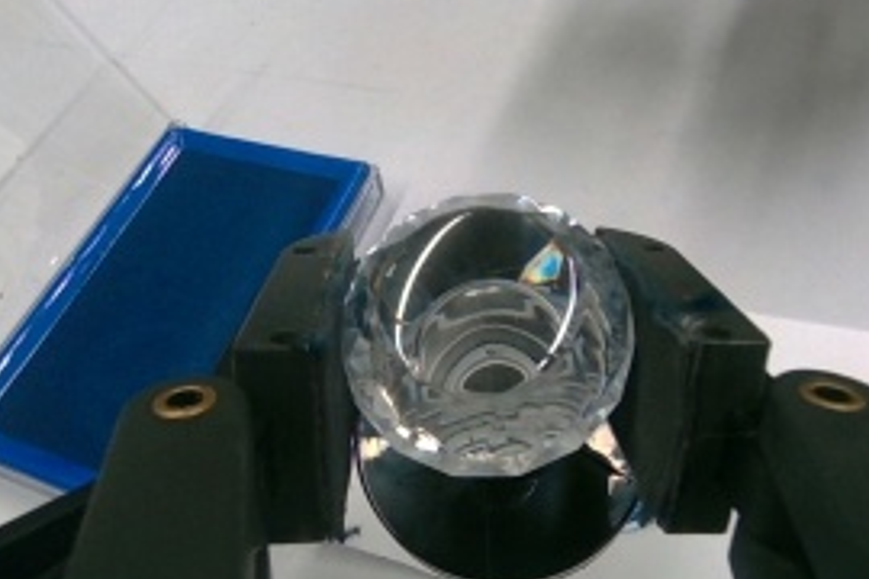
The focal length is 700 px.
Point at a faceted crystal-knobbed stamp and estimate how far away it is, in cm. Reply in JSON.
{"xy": [487, 365], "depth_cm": 8.0}
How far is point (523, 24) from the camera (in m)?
0.290
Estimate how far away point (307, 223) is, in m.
0.230
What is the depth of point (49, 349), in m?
0.218
